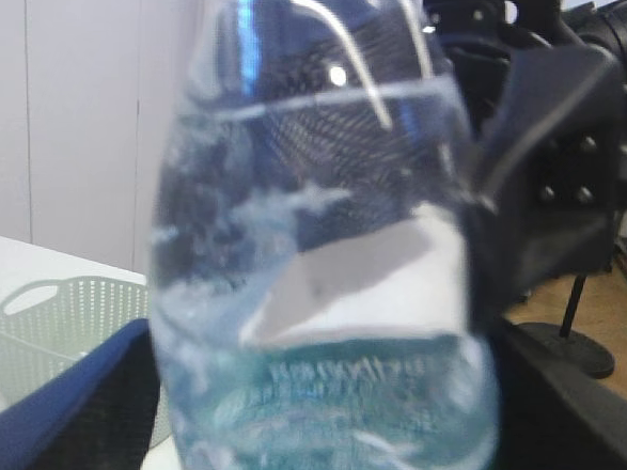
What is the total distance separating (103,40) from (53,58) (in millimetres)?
172

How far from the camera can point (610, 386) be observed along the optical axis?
1.944m

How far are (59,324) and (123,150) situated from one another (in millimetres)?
1043

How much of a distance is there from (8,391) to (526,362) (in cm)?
53.8

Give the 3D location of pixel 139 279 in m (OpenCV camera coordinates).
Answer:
(-0.277, 0.070, 0.839)

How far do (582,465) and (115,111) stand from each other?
156.9cm

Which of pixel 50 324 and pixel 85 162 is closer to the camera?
pixel 50 324

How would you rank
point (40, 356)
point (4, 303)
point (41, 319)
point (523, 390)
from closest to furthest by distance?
point (523, 390), point (40, 356), point (4, 303), point (41, 319)

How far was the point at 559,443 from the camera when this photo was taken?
3.30 inches

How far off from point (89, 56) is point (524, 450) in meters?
1.476

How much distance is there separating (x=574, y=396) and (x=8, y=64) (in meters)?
1.328

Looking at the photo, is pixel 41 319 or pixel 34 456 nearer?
pixel 34 456

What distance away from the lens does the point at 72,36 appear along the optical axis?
127.7cm

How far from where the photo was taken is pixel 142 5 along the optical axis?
1.483 m

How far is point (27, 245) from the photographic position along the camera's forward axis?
929 mm

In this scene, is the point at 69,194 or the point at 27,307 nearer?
the point at 27,307

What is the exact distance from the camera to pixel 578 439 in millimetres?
78

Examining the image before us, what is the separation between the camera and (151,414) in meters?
0.114

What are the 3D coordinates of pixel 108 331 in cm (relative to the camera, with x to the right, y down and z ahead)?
(-24.1, 11.3, 62.2)

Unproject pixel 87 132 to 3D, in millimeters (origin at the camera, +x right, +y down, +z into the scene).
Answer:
(-604, -272, 1392)

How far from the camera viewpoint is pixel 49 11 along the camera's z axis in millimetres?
1203

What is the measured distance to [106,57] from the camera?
139.6cm

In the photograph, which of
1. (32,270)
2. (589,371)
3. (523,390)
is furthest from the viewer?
(589,371)
